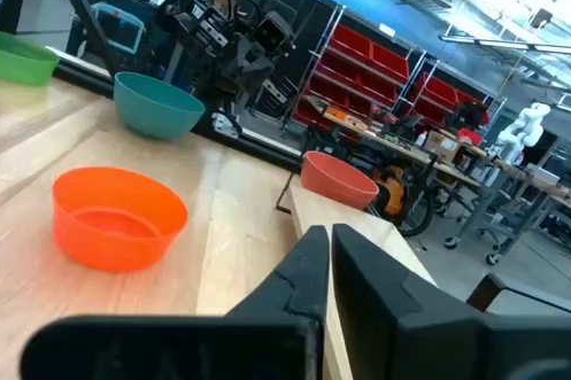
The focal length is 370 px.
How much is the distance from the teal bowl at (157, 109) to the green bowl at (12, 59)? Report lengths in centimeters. 23.0 cm
